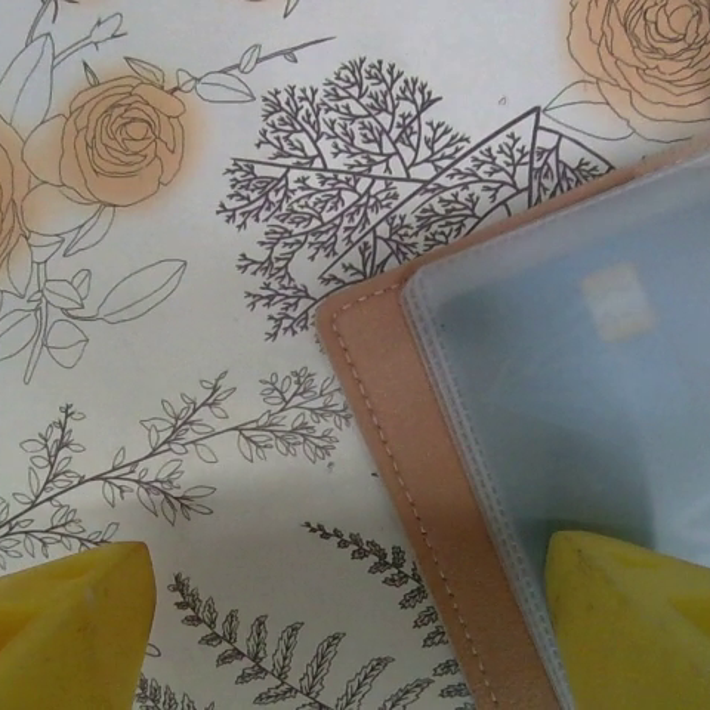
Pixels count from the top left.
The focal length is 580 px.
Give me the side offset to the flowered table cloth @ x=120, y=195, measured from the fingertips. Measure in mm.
45 mm left

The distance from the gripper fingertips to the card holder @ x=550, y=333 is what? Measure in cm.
5.1 cm

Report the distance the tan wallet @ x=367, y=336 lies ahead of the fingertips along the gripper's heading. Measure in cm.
2.6 cm

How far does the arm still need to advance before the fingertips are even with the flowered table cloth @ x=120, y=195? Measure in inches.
1.9 in

